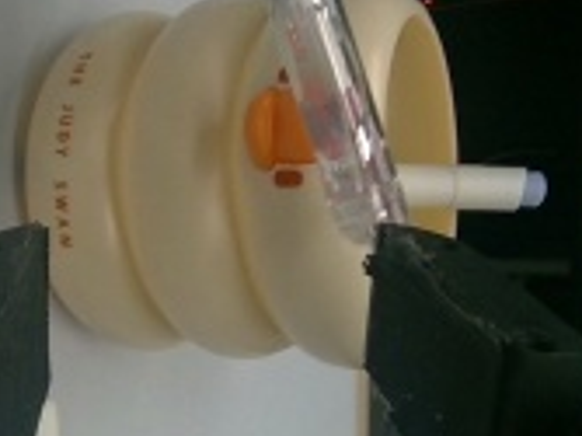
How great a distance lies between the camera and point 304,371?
1.281 ft

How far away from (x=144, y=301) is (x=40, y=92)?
68 millimetres

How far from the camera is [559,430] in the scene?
0.254 feet

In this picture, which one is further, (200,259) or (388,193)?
(200,259)

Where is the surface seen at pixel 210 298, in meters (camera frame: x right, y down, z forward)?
(-0.020, 0.020, 0.184)

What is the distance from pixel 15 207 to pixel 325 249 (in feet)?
0.294

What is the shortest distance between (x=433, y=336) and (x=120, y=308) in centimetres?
12.8

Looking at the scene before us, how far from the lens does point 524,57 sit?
1.745 meters

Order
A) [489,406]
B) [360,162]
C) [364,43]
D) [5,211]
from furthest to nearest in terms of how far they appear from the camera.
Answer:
1. [5,211]
2. [364,43]
3. [360,162]
4. [489,406]

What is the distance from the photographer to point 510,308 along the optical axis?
0.084 m

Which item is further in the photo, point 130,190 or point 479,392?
point 130,190

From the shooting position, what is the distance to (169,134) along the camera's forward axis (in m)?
0.173

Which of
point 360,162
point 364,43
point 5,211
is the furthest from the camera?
point 5,211

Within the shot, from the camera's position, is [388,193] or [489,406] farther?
[388,193]

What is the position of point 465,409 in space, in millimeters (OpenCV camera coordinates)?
(17, 20, 82)

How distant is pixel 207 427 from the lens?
295mm

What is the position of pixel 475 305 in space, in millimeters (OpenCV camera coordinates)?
(19, 9, 84)

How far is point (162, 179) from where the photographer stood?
175 mm

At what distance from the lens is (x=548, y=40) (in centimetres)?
174.3

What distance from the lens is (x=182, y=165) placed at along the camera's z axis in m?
0.172

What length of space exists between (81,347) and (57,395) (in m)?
0.018
